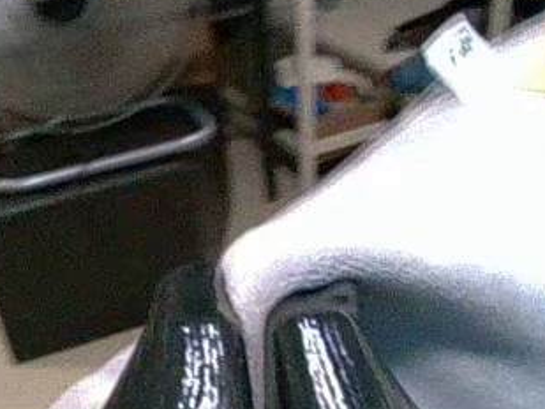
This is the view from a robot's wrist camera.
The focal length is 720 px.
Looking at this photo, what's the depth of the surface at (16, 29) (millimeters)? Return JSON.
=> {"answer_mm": 1018}
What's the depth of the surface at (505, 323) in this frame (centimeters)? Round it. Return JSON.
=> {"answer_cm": 10}
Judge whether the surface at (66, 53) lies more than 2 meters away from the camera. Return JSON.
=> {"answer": false}
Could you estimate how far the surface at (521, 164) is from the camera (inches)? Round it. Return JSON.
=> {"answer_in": 5}
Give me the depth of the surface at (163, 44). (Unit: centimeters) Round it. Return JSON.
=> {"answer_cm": 110}
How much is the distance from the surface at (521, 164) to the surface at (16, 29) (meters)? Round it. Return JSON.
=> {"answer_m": 1.01}
